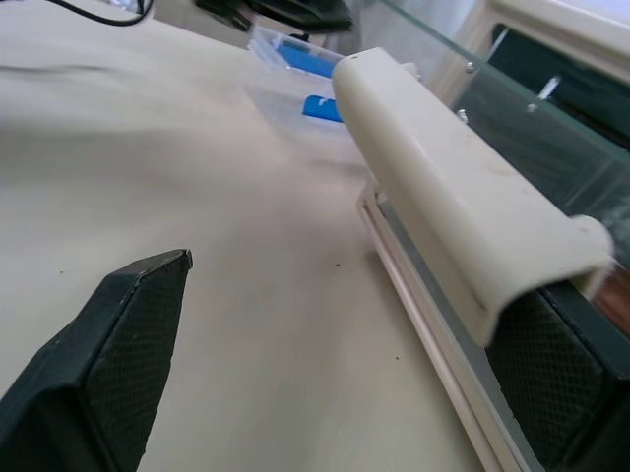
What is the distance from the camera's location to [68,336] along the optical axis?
0.202 ft

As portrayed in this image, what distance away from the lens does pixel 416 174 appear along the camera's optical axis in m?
0.087

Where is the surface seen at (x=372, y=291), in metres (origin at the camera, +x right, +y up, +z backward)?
(0.042, -0.038, -0.261)

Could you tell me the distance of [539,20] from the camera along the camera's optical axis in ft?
0.632

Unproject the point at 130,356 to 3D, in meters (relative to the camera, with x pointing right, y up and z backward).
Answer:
(-0.031, -0.021, -0.066)

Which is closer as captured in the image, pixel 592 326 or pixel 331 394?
pixel 592 326

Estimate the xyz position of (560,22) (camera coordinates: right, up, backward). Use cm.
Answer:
(11.9, 10.1, -18.2)

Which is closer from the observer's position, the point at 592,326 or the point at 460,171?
the point at 592,326

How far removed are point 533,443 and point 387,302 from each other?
188 millimetres

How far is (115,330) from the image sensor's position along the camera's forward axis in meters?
0.062

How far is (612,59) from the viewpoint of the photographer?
0.163 meters

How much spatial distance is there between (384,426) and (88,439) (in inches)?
6.13

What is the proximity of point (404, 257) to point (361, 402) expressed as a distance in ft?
0.311

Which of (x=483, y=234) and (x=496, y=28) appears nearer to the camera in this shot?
(x=483, y=234)

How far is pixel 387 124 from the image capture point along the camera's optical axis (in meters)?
0.098

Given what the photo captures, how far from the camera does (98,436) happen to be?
59 millimetres

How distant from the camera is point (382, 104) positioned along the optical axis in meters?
0.104

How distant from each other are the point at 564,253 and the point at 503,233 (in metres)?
0.011

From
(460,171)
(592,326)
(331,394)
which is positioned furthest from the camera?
(331,394)

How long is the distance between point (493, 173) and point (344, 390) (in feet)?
0.472

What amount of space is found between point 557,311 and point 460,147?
42 mm

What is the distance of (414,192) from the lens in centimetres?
8.7

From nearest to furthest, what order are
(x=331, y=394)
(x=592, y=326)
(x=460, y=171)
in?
(x=592, y=326) < (x=460, y=171) < (x=331, y=394)
